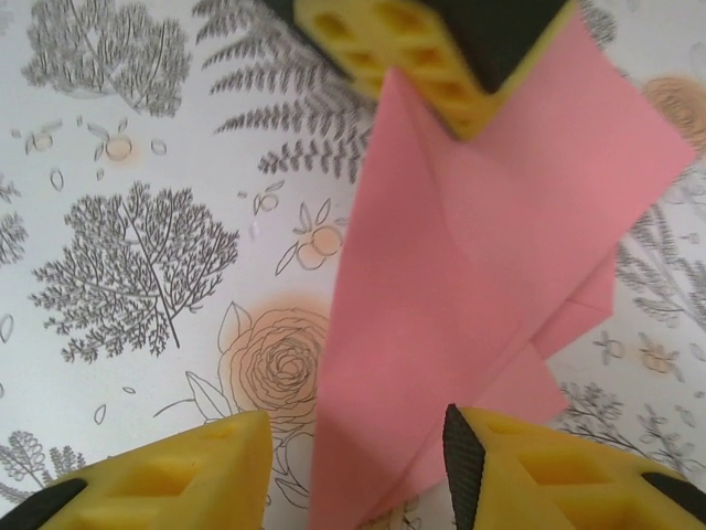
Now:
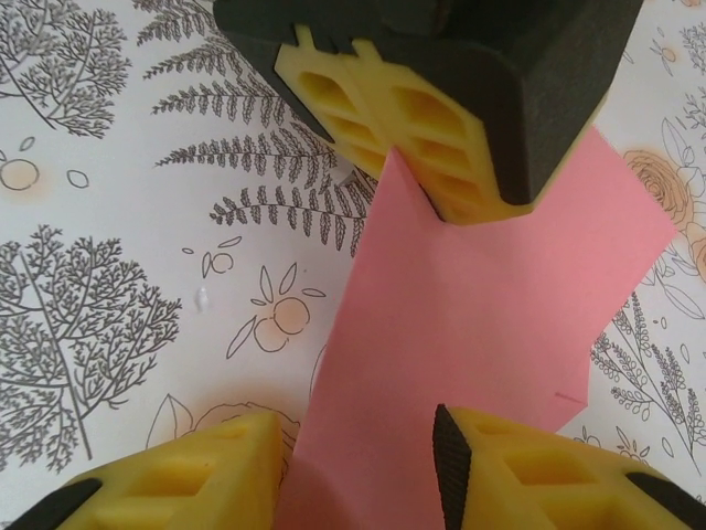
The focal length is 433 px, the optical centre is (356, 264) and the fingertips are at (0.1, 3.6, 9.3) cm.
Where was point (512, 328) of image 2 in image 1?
[524, 242]
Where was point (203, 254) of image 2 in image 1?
[254, 196]
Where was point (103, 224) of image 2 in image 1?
[178, 179]
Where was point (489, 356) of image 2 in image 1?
[502, 265]
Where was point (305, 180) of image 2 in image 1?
[333, 134]
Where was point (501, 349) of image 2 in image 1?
[514, 260]
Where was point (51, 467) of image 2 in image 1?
[152, 352]
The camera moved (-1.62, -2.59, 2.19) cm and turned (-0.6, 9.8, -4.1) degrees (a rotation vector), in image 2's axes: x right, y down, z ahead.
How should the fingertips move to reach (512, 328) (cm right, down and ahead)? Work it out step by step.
Same point in image 1: (524, 242)
Lens distortion: small
With the camera's turn undone = (524, 242) rotated by (0.6, -9.8, 4.1) degrees = (445, 248)
Parallax in y = 248 − 328 = -80 px
Pixels from centre = 248 − 264 = -16 px
Depth = (focal length × move down − pixels from centre × move ahead) ÷ parallax = (433 × (-2.59) − (-16) × 2.19) ÷ (-80) = (-1121.47 − (-35.04)) ÷ (-80) = -1086.43 ÷ (-80) = 13.6 cm
Right of the camera = (x − centre x) × depth ÷ focal length = (512 − 356) × 13.6 ÷ 433 = 4.9 cm
Down from the camera = (y − centre y) × depth ÷ focal length = (328 − 264) × 13.6 ÷ 433 = 2.0 cm
Offset = (right, down, depth) − fingertips = (4.9, 2.0, 13.6) − (0.1, 3.6, 9.3) = (4.8, -1.6, 4.3) cm
Would the fingertips close on that exact spot? no
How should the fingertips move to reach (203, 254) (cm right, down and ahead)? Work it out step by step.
Same point in image 1: (254, 196)
Lens distortion: small
With the camera's turn undone = (254, 196) rotated by (0.6, -9.8, 4.1) degrees = (177, 177)
Parallax in y = 177 − 254 = -77 px
Pixels from centre = 177 − 264 = -87 px
Depth = (focal length × move down − pixels from centre × move ahead) ÷ parallax = (433 × (-2.59) − (-87) × 2.19) ÷ (-77) = (-1121.47 − (-190.53)) ÷ (-77) = -930.94 ÷ (-77) = 12.1 cm
Right of the camera = (x − centre x) × depth ÷ focal length = (203 − 356) × 12.1 ÷ 433 = -4.3 cm
Down from the camera = (y − centre y) × depth ÷ focal length = (254 − 264) × 12.1 ÷ 433 = -0.3 cm
Offset = (right, down, depth) − fingertips = (-4.3, -0.3, 12.1) − (0.1, 3.6, 9.3) = (-4.4, -3.9, 2.8) cm
Would the fingertips close on that exact spot? no
